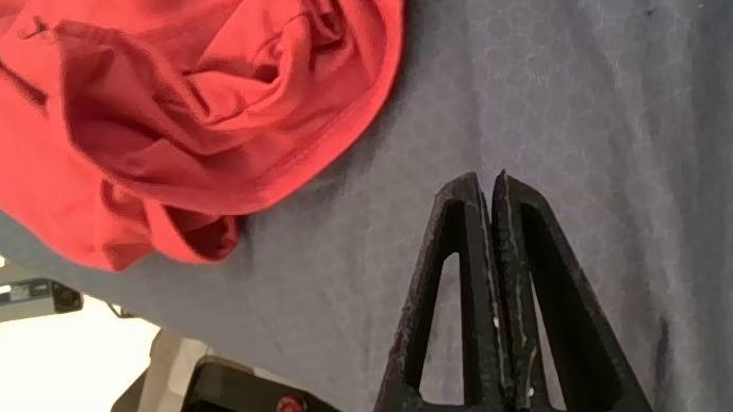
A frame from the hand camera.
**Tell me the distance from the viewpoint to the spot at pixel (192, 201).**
Roughly 250mm.

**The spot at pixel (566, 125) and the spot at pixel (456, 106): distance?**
Roughly 39mm.

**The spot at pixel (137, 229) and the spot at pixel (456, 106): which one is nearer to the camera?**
The spot at pixel (456, 106).

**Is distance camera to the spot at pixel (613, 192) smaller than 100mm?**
No.

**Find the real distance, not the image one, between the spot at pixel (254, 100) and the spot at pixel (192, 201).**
Roughly 43mm.

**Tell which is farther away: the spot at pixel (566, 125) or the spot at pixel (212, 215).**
The spot at pixel (212, 215).

